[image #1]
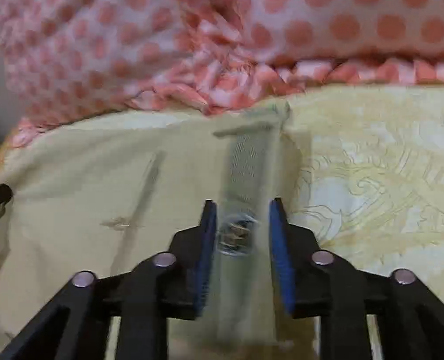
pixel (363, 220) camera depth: 15.0 cm
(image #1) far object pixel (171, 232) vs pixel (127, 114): pixel (127, 114)
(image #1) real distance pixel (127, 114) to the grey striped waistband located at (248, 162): 22.3 cm
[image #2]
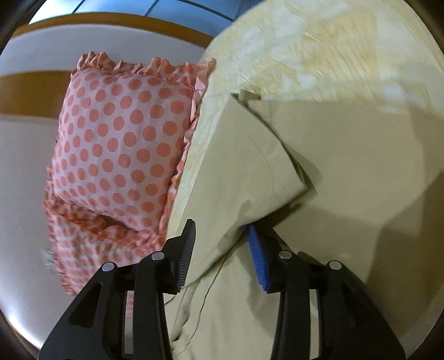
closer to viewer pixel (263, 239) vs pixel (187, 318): pixel (263, 239)
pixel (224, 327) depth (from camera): 12.7 cm
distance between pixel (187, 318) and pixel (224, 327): 12.4 cm
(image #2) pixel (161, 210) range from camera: 37.8 cm
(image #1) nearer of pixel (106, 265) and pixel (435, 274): pixel (435, 274)
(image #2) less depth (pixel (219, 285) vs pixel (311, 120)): pixel (311, 120)
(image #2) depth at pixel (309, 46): 9.4 cm
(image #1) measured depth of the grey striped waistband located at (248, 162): 17.4 cm
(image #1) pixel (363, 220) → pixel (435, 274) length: 5.9 cm
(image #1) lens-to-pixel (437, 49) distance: 17.2 cm
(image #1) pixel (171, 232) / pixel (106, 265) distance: 6.0 cm
